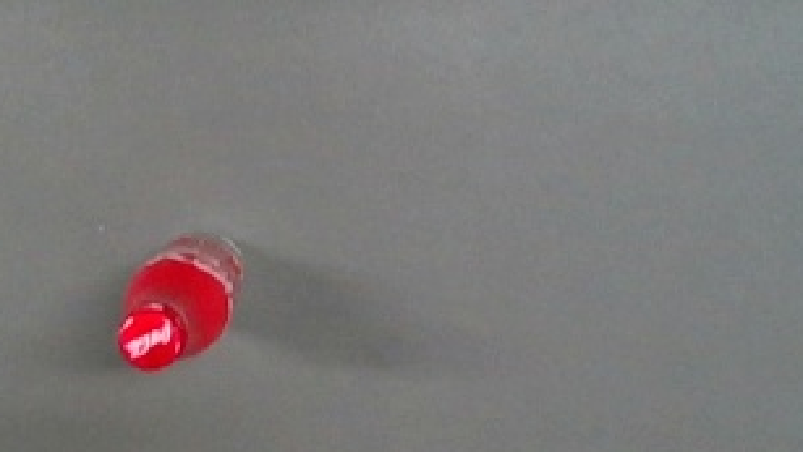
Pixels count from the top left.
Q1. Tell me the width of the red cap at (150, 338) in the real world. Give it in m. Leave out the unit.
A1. 0.028

